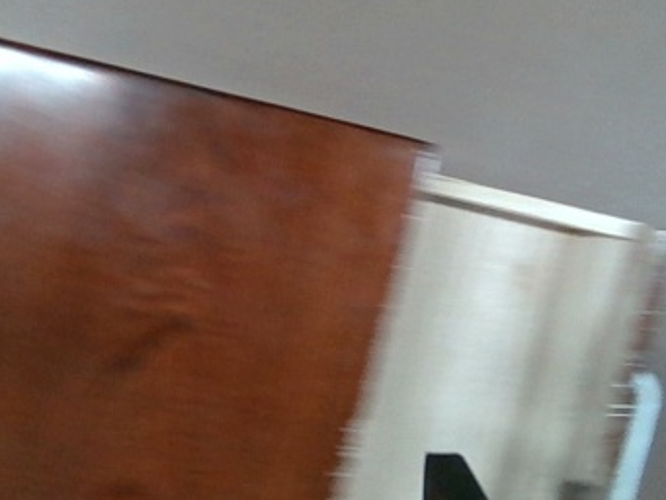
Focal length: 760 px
**What distance separates point (43, 407) from the camera in cm? Roughly is fine.**
37

**I'd like the distance from the camera to point (24, 372). Answer in cm. Roughly is fine.**
37

**Work out how far point (608, 194) is from the camera's viewpoint. Answer in cm. Roughly is fine.**
59

**Depth check: which is nearer the camera, point (620, 247) or point (196, 47)?**
point (620, 247)

